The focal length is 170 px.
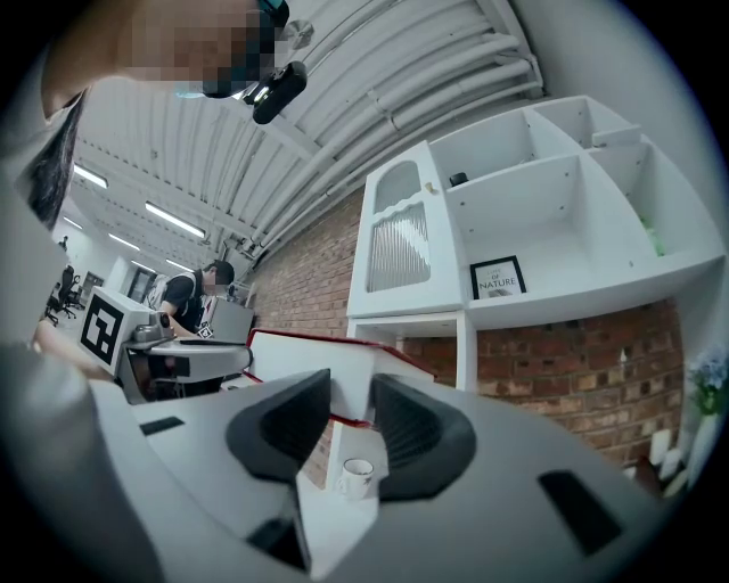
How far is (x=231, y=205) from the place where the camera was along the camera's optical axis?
2.13m

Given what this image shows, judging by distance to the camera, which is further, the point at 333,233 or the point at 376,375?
the point at 333,233

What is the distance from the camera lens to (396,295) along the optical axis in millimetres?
382

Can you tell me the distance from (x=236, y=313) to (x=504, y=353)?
2.46 metres

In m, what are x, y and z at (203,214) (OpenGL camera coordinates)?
(-2.312, 1.169, -1.963)

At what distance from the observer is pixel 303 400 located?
0.07m

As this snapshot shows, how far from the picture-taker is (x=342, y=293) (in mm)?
1040

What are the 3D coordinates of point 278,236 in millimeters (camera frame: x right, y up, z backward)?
(-1021, 728, -2087)

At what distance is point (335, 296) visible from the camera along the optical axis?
107.4 cm

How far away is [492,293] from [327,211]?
5.458 ft

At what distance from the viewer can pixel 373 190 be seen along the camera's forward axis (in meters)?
0.61

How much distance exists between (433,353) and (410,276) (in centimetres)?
35.6

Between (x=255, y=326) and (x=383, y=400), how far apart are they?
2.40m

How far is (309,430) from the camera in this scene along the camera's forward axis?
7.4 cm

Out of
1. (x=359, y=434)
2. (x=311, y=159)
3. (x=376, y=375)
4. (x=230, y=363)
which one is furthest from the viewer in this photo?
(x=311, y=159)

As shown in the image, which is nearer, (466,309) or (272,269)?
(466,309)

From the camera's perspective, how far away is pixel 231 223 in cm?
234.2
